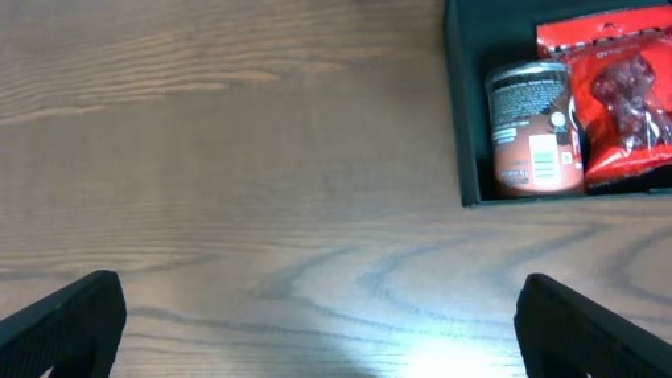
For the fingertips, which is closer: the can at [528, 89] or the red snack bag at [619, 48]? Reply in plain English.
The can is the closer one.
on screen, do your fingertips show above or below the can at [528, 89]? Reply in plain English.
In the 2D image, the fingertips are below the can at [528, 89].
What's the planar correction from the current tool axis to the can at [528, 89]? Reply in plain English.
Move the gripper 16.5 cm to the right and 3.6 cm down.
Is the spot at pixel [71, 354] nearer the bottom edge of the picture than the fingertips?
Yes.
